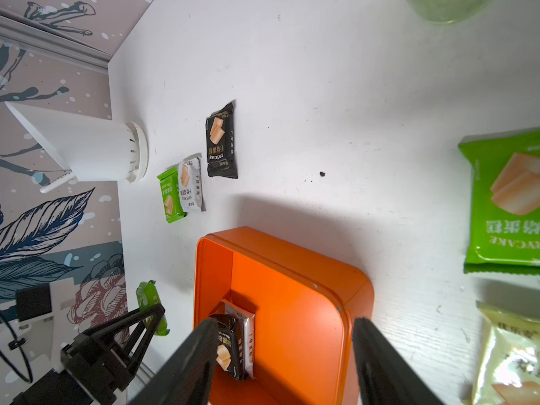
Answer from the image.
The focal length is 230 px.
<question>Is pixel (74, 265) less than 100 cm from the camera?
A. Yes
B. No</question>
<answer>A</answer>
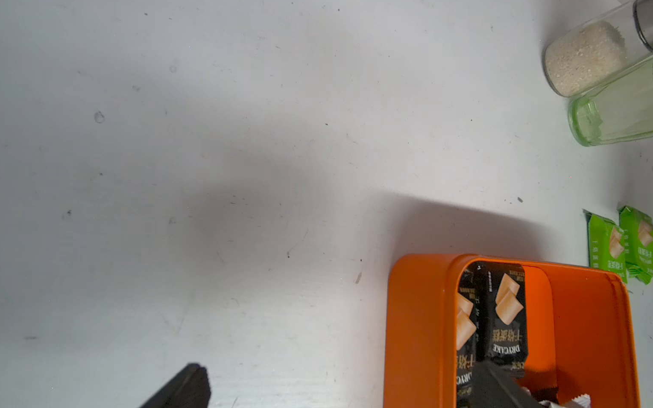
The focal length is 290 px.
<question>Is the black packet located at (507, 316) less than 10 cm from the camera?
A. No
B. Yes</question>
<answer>A</answer>
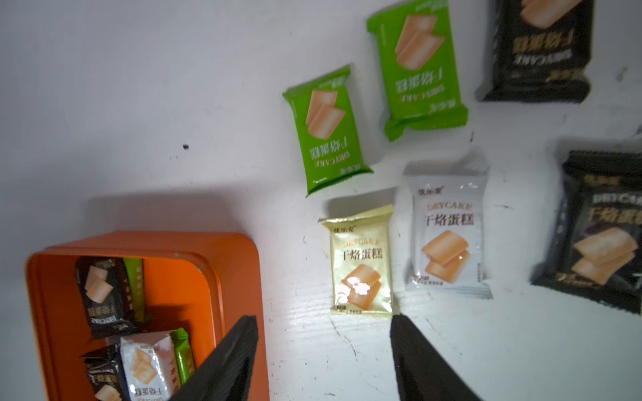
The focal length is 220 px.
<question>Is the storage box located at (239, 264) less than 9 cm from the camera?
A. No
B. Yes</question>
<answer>A</answer>
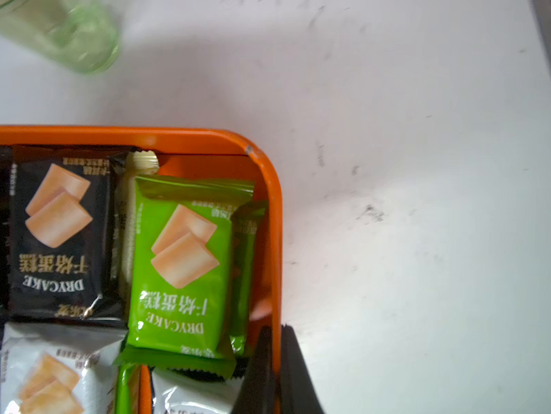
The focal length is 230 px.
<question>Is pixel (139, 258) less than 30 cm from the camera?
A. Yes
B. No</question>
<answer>A</answer>
